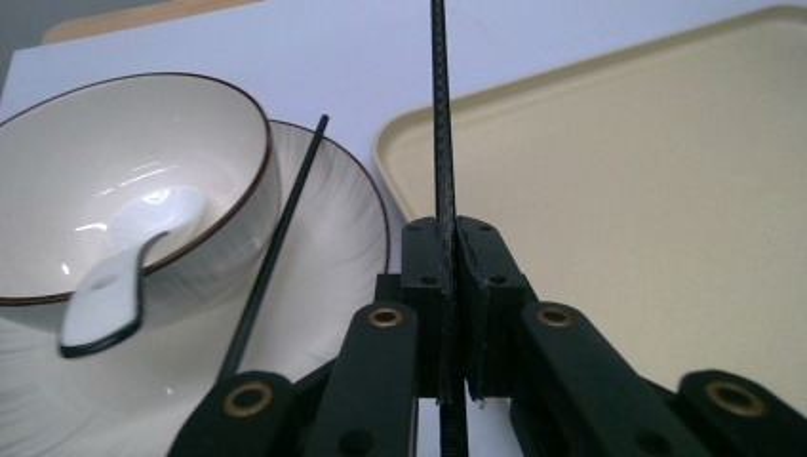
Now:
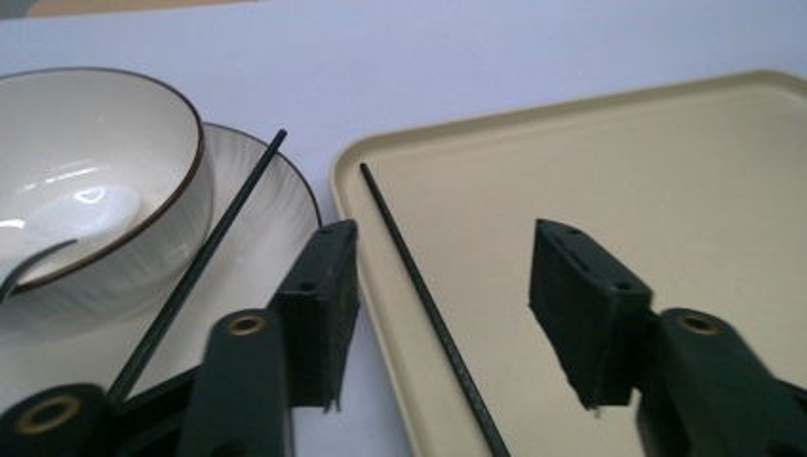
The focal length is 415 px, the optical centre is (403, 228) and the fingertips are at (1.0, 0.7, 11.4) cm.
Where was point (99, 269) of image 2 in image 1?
[206, 250]
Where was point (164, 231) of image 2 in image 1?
[254, 211]
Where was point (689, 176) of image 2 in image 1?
[717, 116]
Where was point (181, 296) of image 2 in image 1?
[266, 275]
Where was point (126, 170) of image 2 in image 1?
[191, 169]
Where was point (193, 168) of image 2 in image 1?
[265, 160]
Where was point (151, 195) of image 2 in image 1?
[214, 190]
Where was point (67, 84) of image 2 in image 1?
[133, 91]
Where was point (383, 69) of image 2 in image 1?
[402, 49]
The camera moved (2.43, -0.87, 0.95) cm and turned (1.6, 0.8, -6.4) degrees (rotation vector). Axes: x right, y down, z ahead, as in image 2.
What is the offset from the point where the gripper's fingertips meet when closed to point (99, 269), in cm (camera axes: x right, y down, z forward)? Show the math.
Match in image 1: (206, 250)
Lens distortion: small
Corrected for the turn = (206, 250) rotated by (-1.6, -0.8, 6.4) degrees = (197, 239)
Parallax in x = 197 - 99 = 98 px
Pixels from centre = 197 - 403 = -206 px
Depth = (focal length * move right - pixels from centre * move ahead) / parallax = (415 * 2.43 - (-206) * 0.95) / 98 = (1008.45 - (-195.7)) / 98 = 1204.15 / 98 = 12.3 cm
Right of the camera = (x - centre x) * depth / focal length = (99 - 403) * 12.3 / 415 = -9.0 cm
Down from the camera = (y - centre y) * depth / focal length = (269 - 228) * 12.3 / 415 = 1.2 cm
Offset = (right, down, depth) - fingertips = (-9.0, 1.2, 12.3) - (1.0, 0.7, 11.4) = (-10.0, 0.5, 0.9) cm
Would the fingertips close on that exact spot? no
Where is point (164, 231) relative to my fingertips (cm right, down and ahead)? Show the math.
Match in image 1: (254, 211)
Lens distortion: small
Corrected for the turn = (254, 211) rotated by (-1.6, -0.8, 6.4) degrees = (250, 206)
Parallax in x = 250 - 164 = 86 px
Pixels from centre = 250 - 403 = -153 px
Depth = (focal length * move right - pixels from centre * move ahead) / parallax = (415 * 2.43 - (-153) * 0.95) / 86 = (1008.45 - (-145.35)) / 86 = 1153.8 / 86 = 13.4 cm
Right of the camera = (x - centre x) * depth / focal length = (164 - 403) * 13.4 / 415 = -7.7 cm
Down from the camera = (y - centre y) * depth / focal length = (231 - 228) * 13.4 / 415 = 0.1 cm
Offset = (right, down, depth) - fingertips = (-7.7, 0.1, 13.4) - (1.0, 0.7, 11.4) = (-8.7, -0.6, 2.0) cm
Would the fingertips close on that exact spot? no
